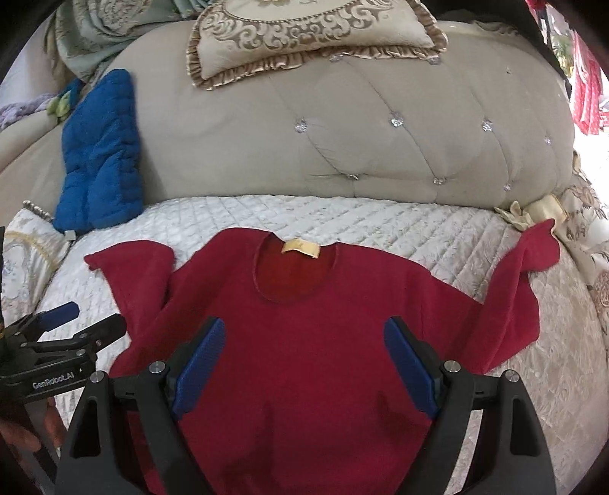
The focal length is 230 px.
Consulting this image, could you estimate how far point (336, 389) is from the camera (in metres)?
0.156

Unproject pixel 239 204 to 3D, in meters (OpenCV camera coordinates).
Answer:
(-0.121, -0.092, 0.424)

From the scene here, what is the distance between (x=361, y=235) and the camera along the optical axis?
0.311 meters

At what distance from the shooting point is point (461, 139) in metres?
0.281

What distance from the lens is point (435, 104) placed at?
26.4 cm

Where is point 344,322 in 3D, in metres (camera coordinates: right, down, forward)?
(0.038, 0.063, 0.207)

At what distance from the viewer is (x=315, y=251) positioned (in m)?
0.284

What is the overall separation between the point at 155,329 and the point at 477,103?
0.530 meters

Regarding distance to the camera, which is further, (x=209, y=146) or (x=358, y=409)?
(x=209, y=146)

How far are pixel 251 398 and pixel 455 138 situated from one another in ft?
1.408

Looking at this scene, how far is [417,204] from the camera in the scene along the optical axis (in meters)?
0.367

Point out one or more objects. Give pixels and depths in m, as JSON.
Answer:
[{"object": "tufted headboard", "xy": [343, 144], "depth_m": 0.346}, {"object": "jumper", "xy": [304, 343], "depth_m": 0.194}]

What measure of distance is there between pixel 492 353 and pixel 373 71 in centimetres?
38.7

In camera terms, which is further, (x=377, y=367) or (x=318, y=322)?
(x=318, y=322)

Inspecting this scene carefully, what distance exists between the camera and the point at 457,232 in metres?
0.294

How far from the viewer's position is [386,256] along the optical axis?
10.17 inches

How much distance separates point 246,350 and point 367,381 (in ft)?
0.348

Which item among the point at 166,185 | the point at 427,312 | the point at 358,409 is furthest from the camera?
the point at 166,185
